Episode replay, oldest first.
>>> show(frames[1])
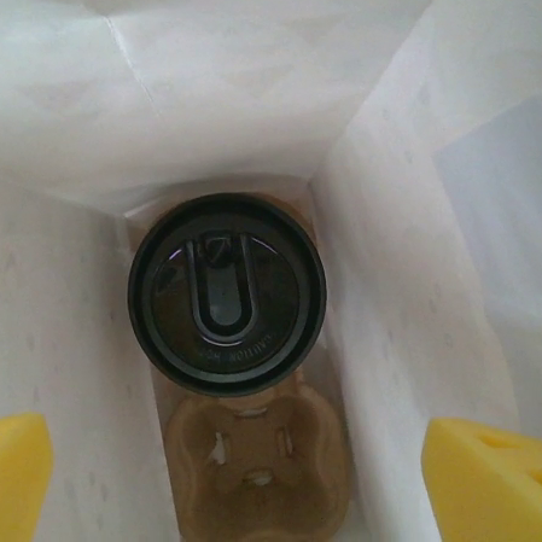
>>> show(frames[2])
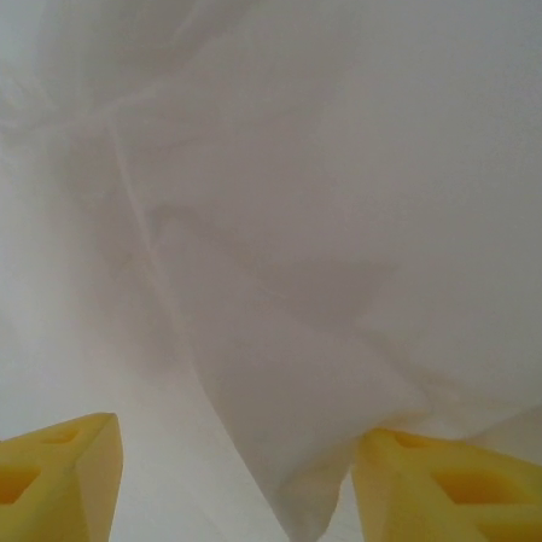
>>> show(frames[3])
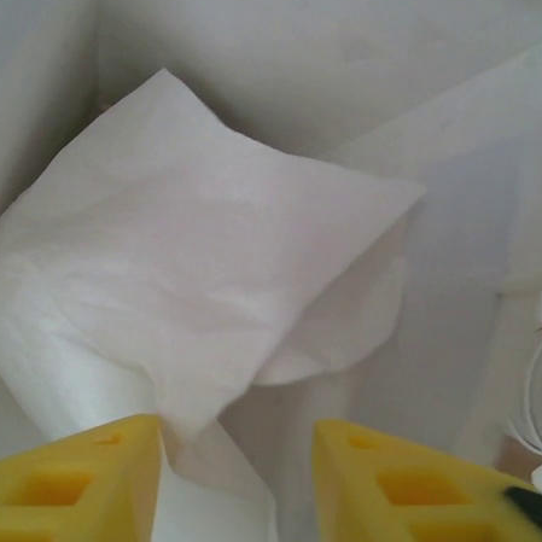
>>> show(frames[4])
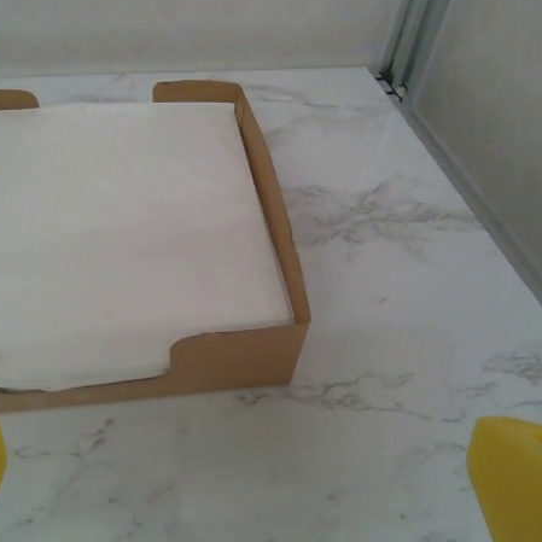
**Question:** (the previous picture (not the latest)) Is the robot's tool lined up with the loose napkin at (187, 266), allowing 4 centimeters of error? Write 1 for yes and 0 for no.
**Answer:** 1

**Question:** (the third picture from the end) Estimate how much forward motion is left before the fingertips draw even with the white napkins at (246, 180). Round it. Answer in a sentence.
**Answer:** The approach-axis offset between the TCP and the white napkins at (246, 180) is 3 centimeters.

